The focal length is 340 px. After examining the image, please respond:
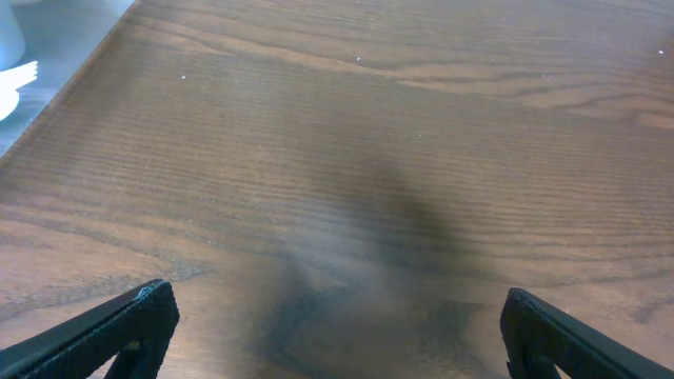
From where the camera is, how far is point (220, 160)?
22.9 centimetres

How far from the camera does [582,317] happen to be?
204 mm

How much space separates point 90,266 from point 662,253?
0.366 m

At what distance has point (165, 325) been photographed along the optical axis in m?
0.095

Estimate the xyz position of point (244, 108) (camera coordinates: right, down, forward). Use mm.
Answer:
(-67, -59, 256)

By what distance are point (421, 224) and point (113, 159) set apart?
205mm

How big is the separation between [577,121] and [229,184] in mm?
298

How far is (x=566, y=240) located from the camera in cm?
23.2

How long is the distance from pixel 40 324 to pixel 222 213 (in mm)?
102

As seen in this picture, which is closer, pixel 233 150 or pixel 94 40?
pixel 233 150

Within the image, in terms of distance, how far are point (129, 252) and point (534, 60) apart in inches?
15.16

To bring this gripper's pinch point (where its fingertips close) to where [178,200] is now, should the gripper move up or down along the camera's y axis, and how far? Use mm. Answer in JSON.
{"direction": "up", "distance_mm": 27}

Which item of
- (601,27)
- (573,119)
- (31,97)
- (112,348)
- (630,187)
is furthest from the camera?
(601,27)

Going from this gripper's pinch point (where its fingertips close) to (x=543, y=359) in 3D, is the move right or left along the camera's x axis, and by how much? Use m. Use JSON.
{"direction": "right", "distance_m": 0.048}

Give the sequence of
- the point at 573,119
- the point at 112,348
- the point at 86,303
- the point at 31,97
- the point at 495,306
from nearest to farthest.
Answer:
the point at 112,348 < the point at 86,303 < the point at 495,306 < the point at 31,97 < the point at 573,119

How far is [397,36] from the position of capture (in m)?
0.329

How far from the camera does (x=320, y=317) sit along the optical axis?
0.609ft

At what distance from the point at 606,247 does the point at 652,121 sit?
6.58 inches

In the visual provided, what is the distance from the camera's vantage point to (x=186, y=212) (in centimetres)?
20.7

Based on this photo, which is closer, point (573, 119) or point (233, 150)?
point (233, 150)

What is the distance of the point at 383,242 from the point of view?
0.213 m

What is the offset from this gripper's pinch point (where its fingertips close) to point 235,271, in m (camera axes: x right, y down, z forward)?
(-0.055, 0.012, 0.098)

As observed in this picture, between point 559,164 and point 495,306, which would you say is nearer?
point 495,306

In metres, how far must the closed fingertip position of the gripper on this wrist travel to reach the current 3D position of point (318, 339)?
0.096

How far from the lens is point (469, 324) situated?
193mm

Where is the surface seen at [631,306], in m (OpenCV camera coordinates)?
(0.186, 0.074, 0.212)

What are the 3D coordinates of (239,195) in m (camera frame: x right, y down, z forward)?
(-0.060, 0.005, 0.218)
